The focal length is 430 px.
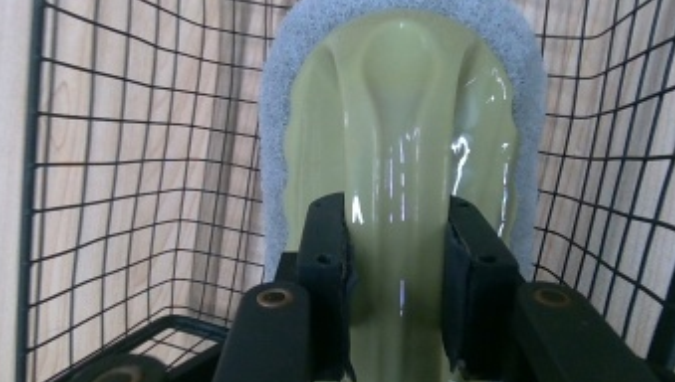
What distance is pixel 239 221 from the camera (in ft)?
0.61

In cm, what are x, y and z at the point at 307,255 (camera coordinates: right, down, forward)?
(-0.5, 1.2, 7.8)

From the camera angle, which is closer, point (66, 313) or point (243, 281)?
point (243, 281)

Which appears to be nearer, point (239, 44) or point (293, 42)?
point (293, 42)

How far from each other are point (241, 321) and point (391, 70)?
0.06m

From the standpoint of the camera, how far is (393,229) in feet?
0.29

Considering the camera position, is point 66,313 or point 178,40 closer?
point 178,40

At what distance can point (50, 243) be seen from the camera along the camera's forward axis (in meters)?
0.21

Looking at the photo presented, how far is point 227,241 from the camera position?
187mm

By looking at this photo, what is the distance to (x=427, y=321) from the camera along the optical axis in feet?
0.29

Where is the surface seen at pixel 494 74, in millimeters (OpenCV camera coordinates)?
(38, -28, 103)

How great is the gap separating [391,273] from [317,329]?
0.064 ft

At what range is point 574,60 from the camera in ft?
0.48

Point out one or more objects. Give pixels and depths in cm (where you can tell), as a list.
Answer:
- scrubber (405, 146): 8.7 cm
- basket (124, 166)

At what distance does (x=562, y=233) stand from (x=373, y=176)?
0.10m

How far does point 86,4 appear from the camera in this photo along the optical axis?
0.634ft

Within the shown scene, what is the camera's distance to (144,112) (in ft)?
0.63
